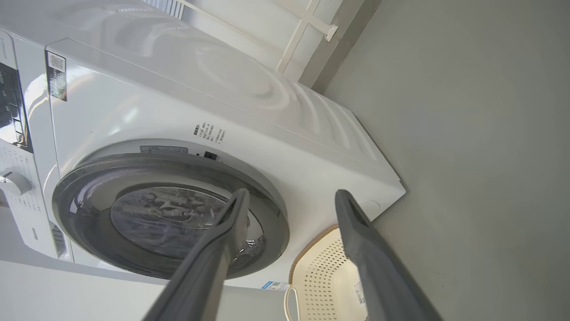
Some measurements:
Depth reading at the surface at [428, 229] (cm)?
48.8 centimeters.
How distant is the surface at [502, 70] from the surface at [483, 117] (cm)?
10.4 centimeters.
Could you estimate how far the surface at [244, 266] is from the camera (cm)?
60.9 centimeters.
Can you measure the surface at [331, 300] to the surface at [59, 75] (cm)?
78.5 centimeters.
